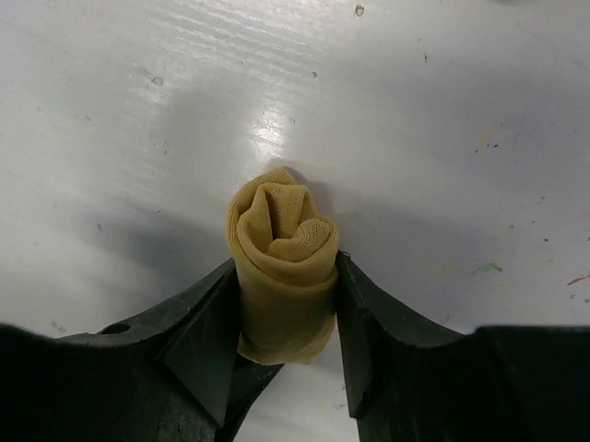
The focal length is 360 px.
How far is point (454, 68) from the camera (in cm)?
11.0
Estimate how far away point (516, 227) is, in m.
0.128
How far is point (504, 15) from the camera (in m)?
0.102
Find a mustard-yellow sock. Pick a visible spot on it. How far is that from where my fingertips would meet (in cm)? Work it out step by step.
Where the fingertips would meet: pixel (289, 264), depth ~ 14.9 cm
Mustard-yellow sock: pixel (283, 244), depth ~ 12.1 cm
Forward = object depth - fingertip depth = 12.1 - 14.9 = -2.8 cm
Right of the fingertips ~ -0.1 cm
Down from the fingertips ~ -1.0 cm
Distance = sqrt(forward**2 + right**2 + down**2) = sqrt((-2.8)**2 + (-0.1)**2 + (-1.0)**2) = 3.0 cm
